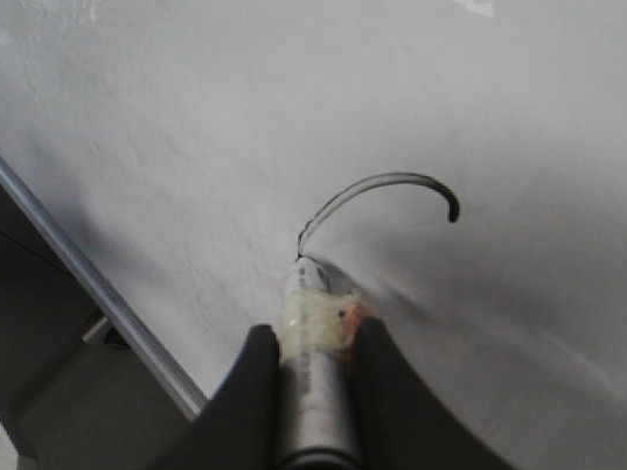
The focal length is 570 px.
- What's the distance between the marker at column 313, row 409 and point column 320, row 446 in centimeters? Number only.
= 0.5
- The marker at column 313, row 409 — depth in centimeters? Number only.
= 8.5
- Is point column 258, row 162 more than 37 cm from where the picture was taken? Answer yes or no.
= no
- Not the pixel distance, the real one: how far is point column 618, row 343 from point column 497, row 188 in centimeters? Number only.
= 4.6
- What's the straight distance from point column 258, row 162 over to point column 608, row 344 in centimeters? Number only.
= 12.1
